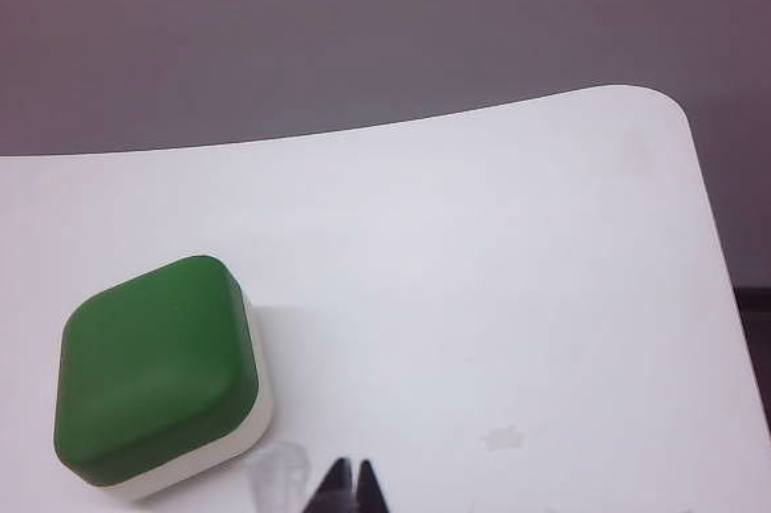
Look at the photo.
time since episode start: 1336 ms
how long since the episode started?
It's been 1336 ms since the episode started.
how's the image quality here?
It's a bit soft and hazy, but the main shapes are clear.
Which direction, left or right, aligns the end effector with the mahjong at (155, 371)?
Left.
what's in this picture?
A rounded block with a green top and a white base sits on a white tabletop, with dark gripper tips at the bottom edge.
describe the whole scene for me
A white surface with a rounded corner fills most of the view, against a plain grey background. A green and white rounded block rests on the left side, and two dark pointed gripper tips poke in at the bottom. There are a few faint smudges on the surface.
